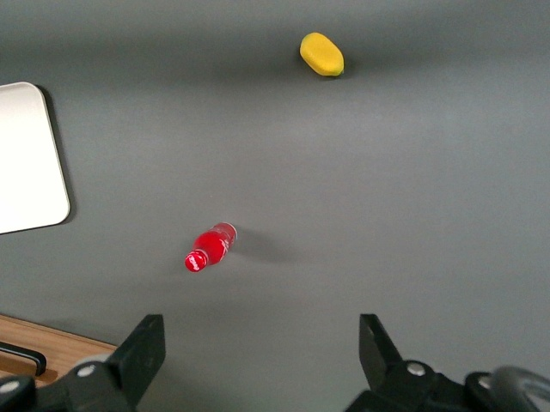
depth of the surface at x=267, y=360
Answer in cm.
Looks like 66.0 cm.
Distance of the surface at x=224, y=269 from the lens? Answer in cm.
63.1 cm or so.
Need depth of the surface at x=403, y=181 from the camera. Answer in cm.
Around 59.6 cm.
